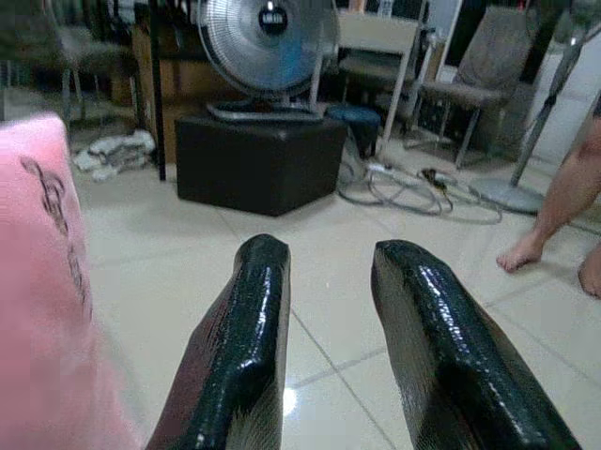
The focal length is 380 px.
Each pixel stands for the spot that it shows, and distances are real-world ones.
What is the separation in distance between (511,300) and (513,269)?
0.525 ft

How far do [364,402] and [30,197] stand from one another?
2.252ft

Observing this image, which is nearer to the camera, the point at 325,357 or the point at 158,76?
the point at 325,357

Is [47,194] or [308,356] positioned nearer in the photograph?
[47,194]

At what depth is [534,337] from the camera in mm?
937

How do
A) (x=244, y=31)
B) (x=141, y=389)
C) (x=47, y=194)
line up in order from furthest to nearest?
1. (x=244, y=31)
2. (x=141, y=389)
3. (x=47, y=194)

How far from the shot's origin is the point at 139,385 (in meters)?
0.71

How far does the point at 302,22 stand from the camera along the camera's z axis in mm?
1178

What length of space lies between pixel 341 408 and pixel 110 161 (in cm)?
121.0

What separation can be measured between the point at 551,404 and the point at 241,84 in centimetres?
125.3

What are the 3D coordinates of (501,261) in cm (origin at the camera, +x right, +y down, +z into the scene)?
(63.3, 12.4, 119.2)

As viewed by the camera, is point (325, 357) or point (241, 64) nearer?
point (325, 357)

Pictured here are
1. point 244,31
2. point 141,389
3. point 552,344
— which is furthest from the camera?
point 244,31

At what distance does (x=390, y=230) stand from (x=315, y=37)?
26.56 inches

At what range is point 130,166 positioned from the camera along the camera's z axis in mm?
1475

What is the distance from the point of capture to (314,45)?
120.8 cm

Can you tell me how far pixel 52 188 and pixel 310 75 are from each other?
1.05 metres

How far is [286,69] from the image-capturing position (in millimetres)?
1212

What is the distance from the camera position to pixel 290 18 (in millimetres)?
1164

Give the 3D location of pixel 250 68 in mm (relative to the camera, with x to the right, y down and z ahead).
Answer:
(-156, -479, 1191)

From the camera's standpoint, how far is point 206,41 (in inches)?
44.99

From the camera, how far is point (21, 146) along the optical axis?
0.961 ft

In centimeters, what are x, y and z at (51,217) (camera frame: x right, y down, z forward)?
(-19.5, -0.4, 29.8)
